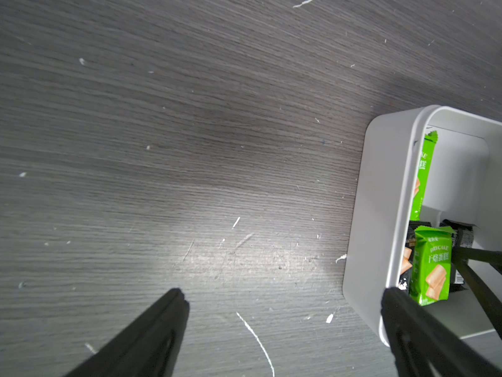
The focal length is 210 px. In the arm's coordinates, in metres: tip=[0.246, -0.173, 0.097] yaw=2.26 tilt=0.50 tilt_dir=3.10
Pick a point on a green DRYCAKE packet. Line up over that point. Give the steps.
Green DRYCAKE packet: at (430, 278)
Where the gripper would land: (242, 238)
Gap right in the image ~ 0.165 m
Gap up in the image ~ -0.042 m
Image right, in the arm's axes = (cos(yaw), sin(yaw)) = (cos(2.26), sin(2.26)) = (-0.636, 0.772)
Image up, in the arm's axes = (-sin(yaw), cos(yaw)) = (-0.772, -0.636)
Move = gap right * image right + gap up * image up = 0.165 * (-0.636, 0.772) + (-0.042) * (-0.772, -0.636) = (-0.073, 0.154) m
Target = tip + move = (0.246, -0.173) + (-0.073, 0.154) = (0.173, -0.019) m
Distance to move = sqrt((-0.073)**2 + 0.154**2) = 0.170 m
Already lined up (within 0.02 m)? 0.170 >= 0.02, so no
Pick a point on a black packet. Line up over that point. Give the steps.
Black packet: at (407, 280)
Where the gripper would land: (242, 238)
Gap right in the image ~ 0.145 m
Gap up in the image ~ -0.043 m
Image right, in the arm's axes = (cos(yaw), sin(yaw)) = (cos(2.26), sin(2.26)) = (-0.636, 0.772)
Image up, in the arm's axes = (-sin(yaw), cos(yaw)) = (-0.772, -0.636)
Move = gap right * image right + gap up * image up = 0.145 * (-0.636, 0.772) + (-0.043) * (-0.772, -0.636) = (-0.059, 0.139) m
Target = tip + move = (0.246, -0.173) + (-0.059, 0.139) = (0.187, -0.034) m
Distance to move = sqrt((-0.059)**2 + 0.139**2) = 0.151 m
Already lined up (within 0.02 m)? 0.151 >= 0.02, so no
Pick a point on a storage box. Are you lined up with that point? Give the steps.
Storage box: at (493, 169)
Where the gripper would land: (242, 238)
Gap right in the image ~ 0.295 m
Gap up in the image ~ 0.050 m
Image right, in the arm's axes = (cos(yaw), sin(yaw)) = (cos(2.26), sin(2.26)) = (-0.636, 0.772)
Image up, in the arm's axes = (-sin(yaw), cos(yaw)) = (-0.772, -0.636)
Move = gap right * image right + gap up * image up = 0.295 * (-0.636, 0.772) + 0.050 * (-0.772, -0.636) = (-0.226, 0.196) m
Target = tip + move = (0.246, -0.173) + (-0.226, 0.196) = (0.020, 0.023) m
Distance to move = sqrt((-0.226)**2 + 0.196**2) = 0.299 m
Lined up (within 0.02 m)? 0.299 >= 0.02, so no
